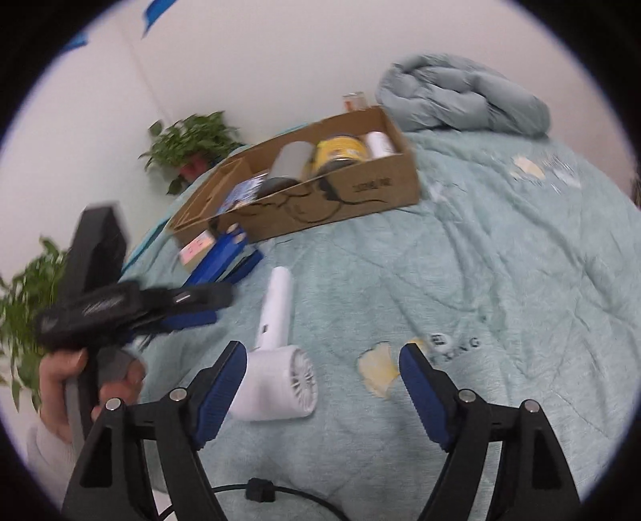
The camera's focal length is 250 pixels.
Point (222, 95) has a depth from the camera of 862 mm.
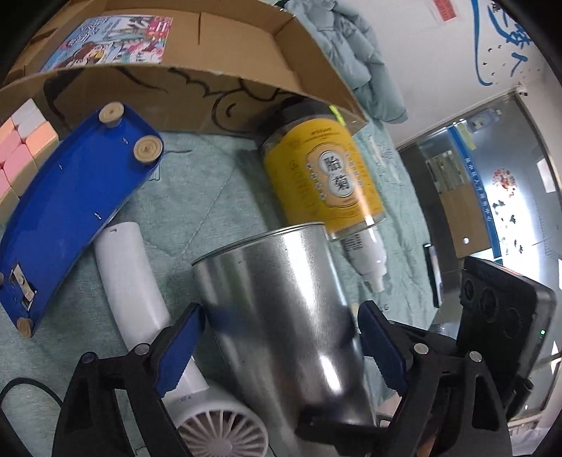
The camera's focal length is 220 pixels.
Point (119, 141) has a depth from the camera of 87 mm.
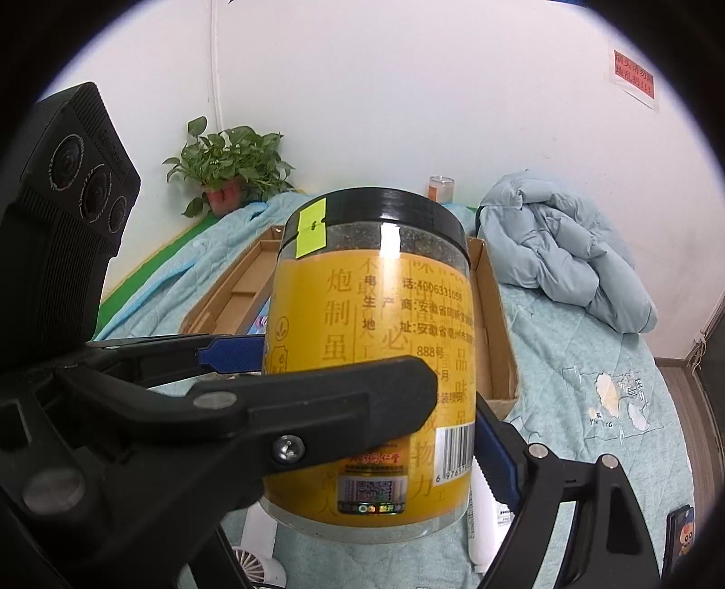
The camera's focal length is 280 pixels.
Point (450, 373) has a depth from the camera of 82 mm.
